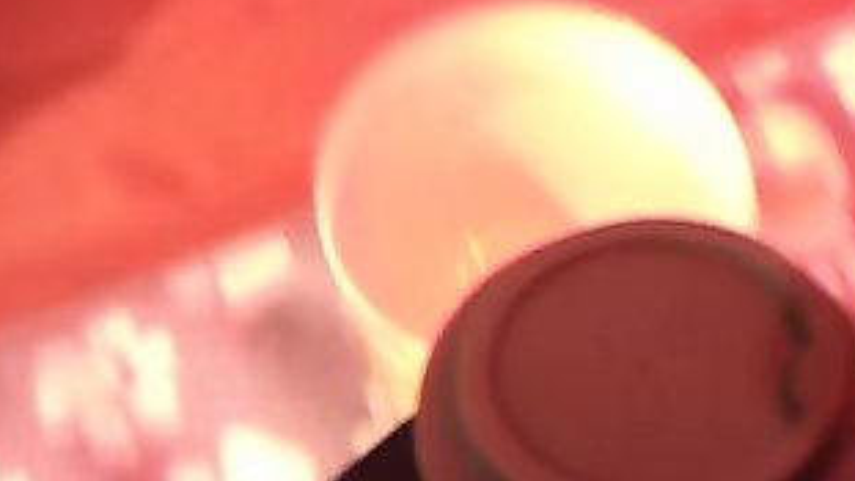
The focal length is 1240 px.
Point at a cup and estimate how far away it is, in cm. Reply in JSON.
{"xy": [512, 127], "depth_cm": 27.1}
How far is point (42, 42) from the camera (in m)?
0.345
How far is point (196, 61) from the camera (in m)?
0.343
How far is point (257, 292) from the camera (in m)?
0.298
